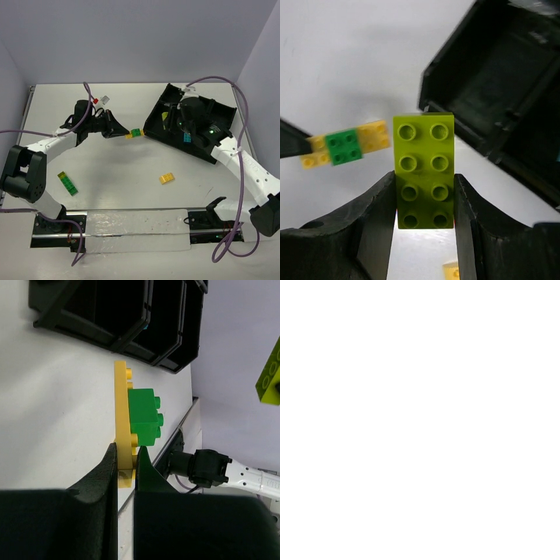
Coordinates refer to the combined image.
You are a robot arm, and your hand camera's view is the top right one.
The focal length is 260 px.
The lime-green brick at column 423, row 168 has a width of 3cm.
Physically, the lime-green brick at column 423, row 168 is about 6cm in length.
